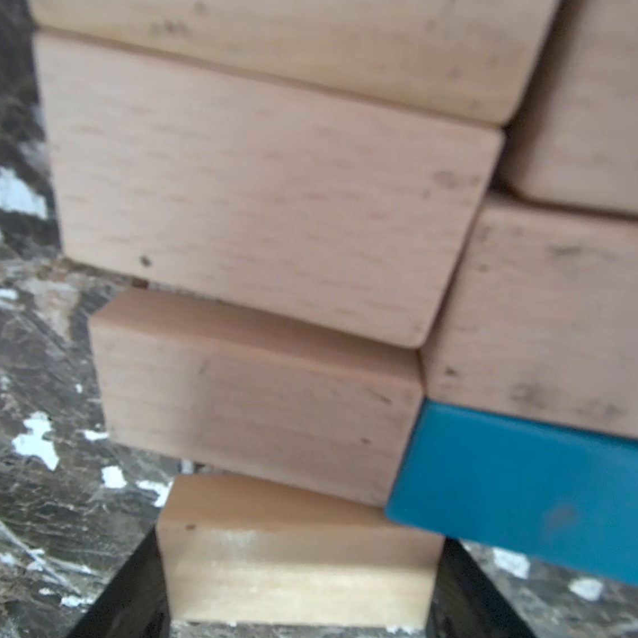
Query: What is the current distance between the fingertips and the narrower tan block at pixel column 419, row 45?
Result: 9.7 cm
